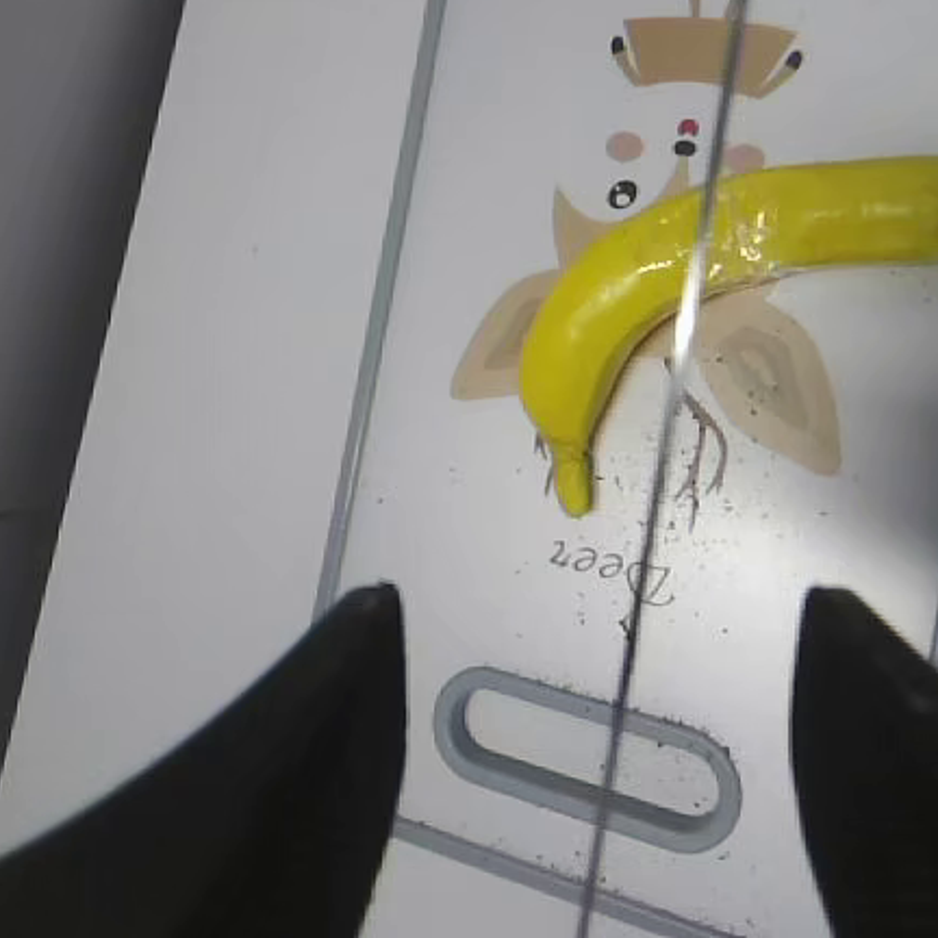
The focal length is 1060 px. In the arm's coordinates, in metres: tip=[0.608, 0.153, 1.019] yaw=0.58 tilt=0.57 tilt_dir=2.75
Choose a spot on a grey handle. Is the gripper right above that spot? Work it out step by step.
Grey handle: pixel (665, 828)
Spot straight below the gripper: (838, 563)
Error right in the image ≈ -0.059 m
Error up in the image ≈ -0.090 m
Image right, in the arm's axes = (cos(yaw), sin(yaw)) = (cos(0.58), sin(0.58)) = (0.836, 0.548)
Image up, in the arm's axes = (-sin(yaw), cos(yaw)) = (-0.548, 0.836)
Move = error right · image right + error up · image up = -0.059 · (0.836, 0.548) + (-0.090) · (-0.548, 0.836) = (0.000, -0.108) m
New position = tip + move = (0.608, 0.153) + (0.000, -0.108) = (0.608, 0.045) m
Distance to move = √(0.000² + (-0.108)²) = 0.108 m
Lined up (within 0.02 m)? 0.108 ≥ 0.02, so no
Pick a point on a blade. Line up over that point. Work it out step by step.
Blade: pixel (689, 307)
Spot straight below the gripper: (838, 563)
Error right in the image ≈ -0.043 m
Error up in the image ≈ 0.081 m
Image right, in the arm's axes = (cos(yaw), sin(yaw)) = (cos(0.58), sin(0.58)) = (0.836, 0.548)
Image up, in the arm's axes = (-sin(yaw), cos(yaw)) = (-0.548, 0.836)
Move = error right · image right + error up · image up = -0.043 · (0.836, 0.548) + 0.081 · (-0.548, 0.836) = (-0.080, 0.044) m
New position = tip + move = (0.608, 0.153) + (-0.080, 0.044) = (0.528, 0.197) m
Distance to move = √((-0.080)² + 0.044²) = 0.091 m
Already lined up (within 0.02 m)? 0.091 ≥ 0.02, so no
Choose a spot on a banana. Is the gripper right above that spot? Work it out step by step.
Banana: pixel (891, 209)
Spot straight below the gripper: (838, 563)
Error right in the image ≈ 0.021 m
Error up in the image ≈ 0.105 m
Image right, in the arm's axes = (cos(yaw), sin(yaw)) = (cos(0.58), sin(0.58)) = (0.836, 0.548)
Image up, in the arm's axes = (-sin(yaw), cos(yaw)) = (-0.548, 0.836)
Move = error right · image right + error up · image up = 0.021 · (0.836, 0.548) + 0.105 · (-0.548, 0.836) = (-0.040, 0.099) m
New position = tip + move = (0.608, 0.153) + (-0.040, 0.099) = (0.568, 0.252) m
Distance to move = √((-0.040)² + 0.099²) = 0.107 m
Lined up (within 0.02 m)? 0.107 ≥ 0.02, so no
